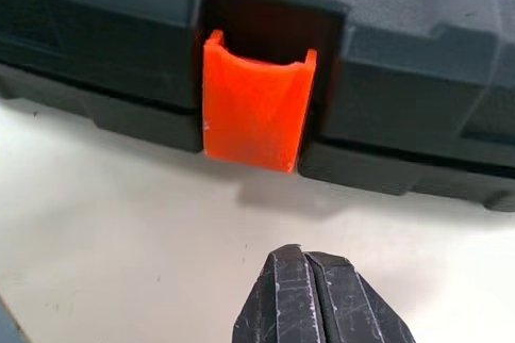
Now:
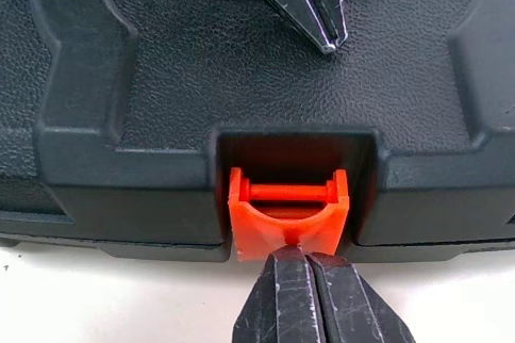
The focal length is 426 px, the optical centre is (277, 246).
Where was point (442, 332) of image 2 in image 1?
[386, 250]
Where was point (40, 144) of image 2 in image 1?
out of view
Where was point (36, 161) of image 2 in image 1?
out of view
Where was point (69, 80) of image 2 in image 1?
out of view
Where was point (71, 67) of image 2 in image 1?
out of view
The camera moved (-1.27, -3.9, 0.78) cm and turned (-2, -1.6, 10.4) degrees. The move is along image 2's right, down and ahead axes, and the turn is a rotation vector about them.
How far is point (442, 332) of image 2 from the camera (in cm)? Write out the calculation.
Match in image 1: (386, 250)
Lens distortion: small
With the camera's turn undone = (386, 250) rotated by (2, 1.6, -10.4) degrees = (396, 214)
Parallax in y = 214 − 332 = -118 px
Pixels from centre = 214 − 246 = -32 px
Depth = (focal length × move down − pixels from centre × move ahead) / parallax = (426 × (-3.9) − (-32) × 0.78) / (-118) = (-1661.4 − (-24.96)) / (-118) = -1636.44 / (-118) = 13.9 cm
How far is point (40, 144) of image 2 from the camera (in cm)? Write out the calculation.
Match in image 1: out of view, so can't triangulate
Estimated depth ≈ 9.3 cm
